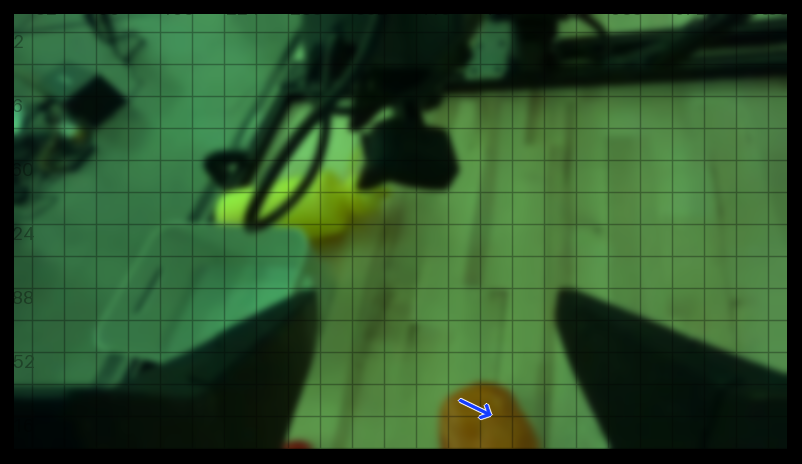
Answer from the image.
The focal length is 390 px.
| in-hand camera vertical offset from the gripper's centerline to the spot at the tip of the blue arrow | 14.8 cm down |
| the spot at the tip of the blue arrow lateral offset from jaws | 4.7 cm right |
